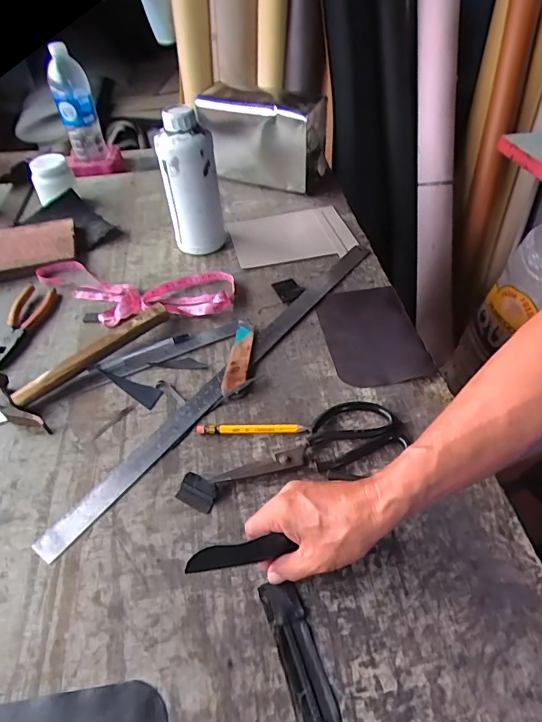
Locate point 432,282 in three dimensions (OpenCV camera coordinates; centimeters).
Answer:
(62.2, -30.3, 176.5)

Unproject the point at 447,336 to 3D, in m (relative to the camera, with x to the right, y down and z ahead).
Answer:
(0.738, -0.103, 1.921)

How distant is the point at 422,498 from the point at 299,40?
5.753 ft

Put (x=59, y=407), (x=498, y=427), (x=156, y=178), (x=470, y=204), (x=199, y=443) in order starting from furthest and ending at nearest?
(x=470, y=204) > (x=156, y=178) > (x=59, y=407) > (x=199, y=443) > (x=498, y=427)

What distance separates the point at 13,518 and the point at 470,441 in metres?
0.44

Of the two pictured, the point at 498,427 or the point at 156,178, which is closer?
the point at 498,427

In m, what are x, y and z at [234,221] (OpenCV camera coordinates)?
(-0.068, -0.263, 0.864)

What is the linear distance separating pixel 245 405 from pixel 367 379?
15.6cm

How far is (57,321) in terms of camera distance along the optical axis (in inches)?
27.68

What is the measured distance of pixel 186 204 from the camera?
73.5 centimetres

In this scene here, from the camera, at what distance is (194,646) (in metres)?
0.38

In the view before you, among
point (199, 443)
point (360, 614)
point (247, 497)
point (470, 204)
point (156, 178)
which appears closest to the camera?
point (360, 614)

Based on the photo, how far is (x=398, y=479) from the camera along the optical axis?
35.4 cm

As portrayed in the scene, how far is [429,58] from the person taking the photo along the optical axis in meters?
1.41

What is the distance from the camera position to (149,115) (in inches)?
74.62

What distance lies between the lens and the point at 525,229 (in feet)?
5.84

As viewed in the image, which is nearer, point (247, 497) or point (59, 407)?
point (247, 497)

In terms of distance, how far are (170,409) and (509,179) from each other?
1606mm

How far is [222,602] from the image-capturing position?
1.312 feet

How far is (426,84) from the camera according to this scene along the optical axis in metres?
1.44

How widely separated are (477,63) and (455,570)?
5.560 ft

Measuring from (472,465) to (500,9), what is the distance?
5.611 feet

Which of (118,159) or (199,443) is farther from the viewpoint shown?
(118,159)
